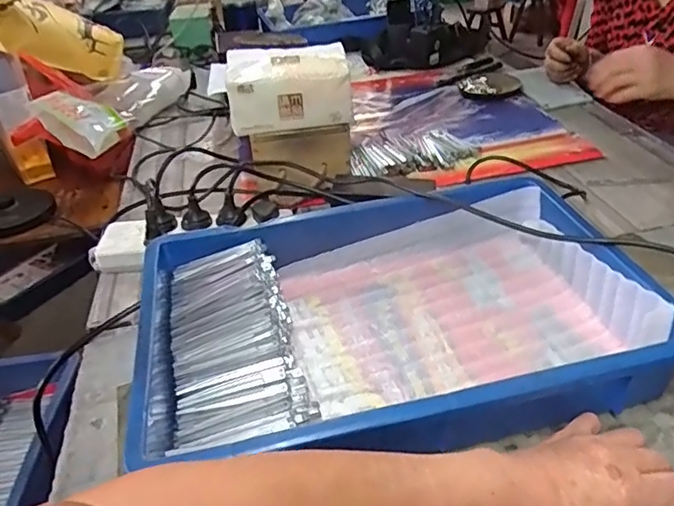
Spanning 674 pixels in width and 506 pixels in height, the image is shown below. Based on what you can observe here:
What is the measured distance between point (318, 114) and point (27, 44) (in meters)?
0.644

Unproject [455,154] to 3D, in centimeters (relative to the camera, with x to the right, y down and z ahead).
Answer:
(17.3, -14.4, 82.9)

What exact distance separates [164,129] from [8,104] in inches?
9.43

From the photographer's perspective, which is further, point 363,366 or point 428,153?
point 428,153

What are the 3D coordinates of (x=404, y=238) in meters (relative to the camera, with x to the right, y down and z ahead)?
(0.075, -0.016, 0.630)

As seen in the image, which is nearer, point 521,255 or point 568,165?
point 521,255

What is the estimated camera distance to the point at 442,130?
90.8 cm

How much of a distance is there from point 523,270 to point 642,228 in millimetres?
186

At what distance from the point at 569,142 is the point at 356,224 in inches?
16.27

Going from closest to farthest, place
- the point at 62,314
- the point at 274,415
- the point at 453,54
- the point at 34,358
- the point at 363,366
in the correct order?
the point at 274,415
the point at 363,366
the point at 34,358
the point at 453,54
the point at 62,314

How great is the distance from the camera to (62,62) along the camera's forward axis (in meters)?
1.063

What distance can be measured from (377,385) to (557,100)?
692 millimetres

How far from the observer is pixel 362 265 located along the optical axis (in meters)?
0.631

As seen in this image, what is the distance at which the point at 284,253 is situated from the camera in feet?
1.996

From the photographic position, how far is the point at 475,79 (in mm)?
1051

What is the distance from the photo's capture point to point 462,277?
608mm

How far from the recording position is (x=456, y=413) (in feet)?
1.273

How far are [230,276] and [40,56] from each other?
798 millimetres

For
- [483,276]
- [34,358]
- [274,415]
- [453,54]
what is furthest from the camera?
[453,54]

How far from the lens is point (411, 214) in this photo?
621mm

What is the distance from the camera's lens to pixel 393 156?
819mm

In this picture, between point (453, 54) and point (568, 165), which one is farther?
point (453, 54)

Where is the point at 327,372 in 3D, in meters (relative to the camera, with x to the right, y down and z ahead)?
(-0.008, 0.107, 0.513)
